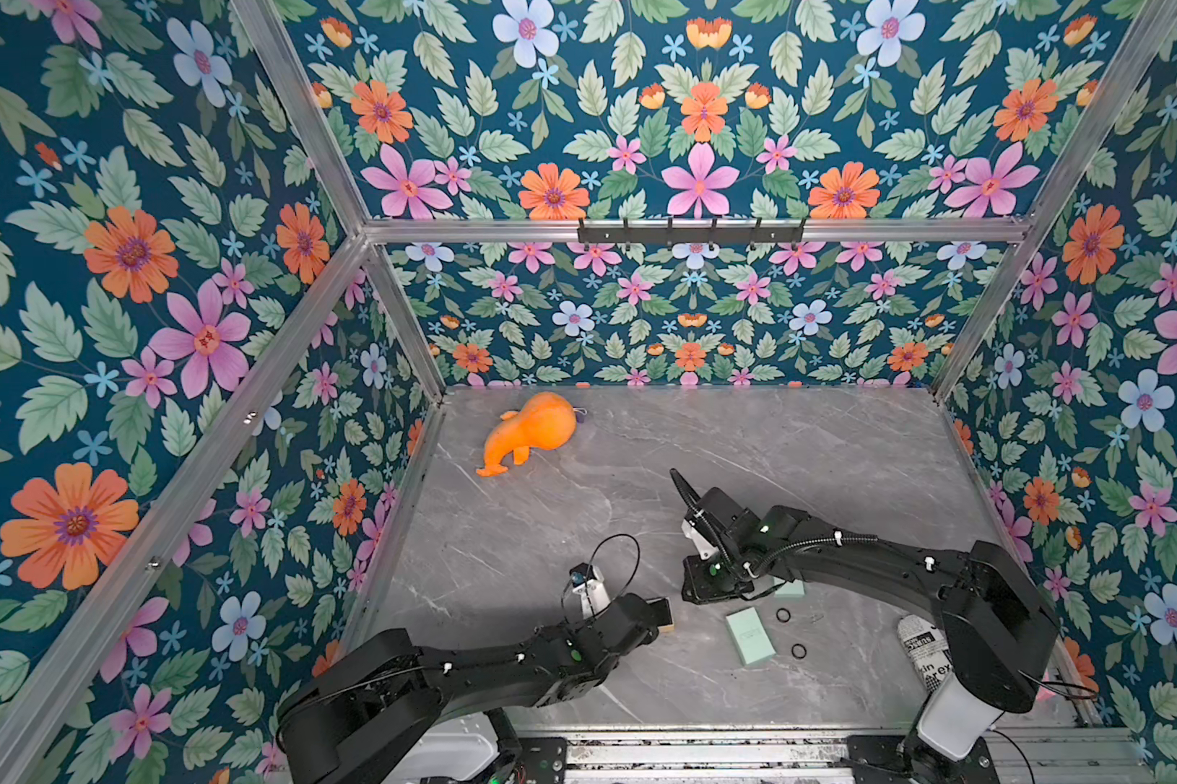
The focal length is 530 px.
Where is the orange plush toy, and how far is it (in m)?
(547, 421), 1.083 m
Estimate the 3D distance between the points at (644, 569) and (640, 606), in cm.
25.7
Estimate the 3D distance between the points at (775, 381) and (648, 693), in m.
0.734
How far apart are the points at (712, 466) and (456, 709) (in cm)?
70.1
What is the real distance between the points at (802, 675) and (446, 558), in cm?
65.1
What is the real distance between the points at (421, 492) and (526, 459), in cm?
21.5
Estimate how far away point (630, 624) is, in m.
0.661
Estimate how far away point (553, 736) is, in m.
0.776
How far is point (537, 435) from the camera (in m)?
1.068
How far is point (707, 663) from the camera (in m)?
0.850
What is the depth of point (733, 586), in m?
0.733
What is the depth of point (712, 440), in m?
1.136
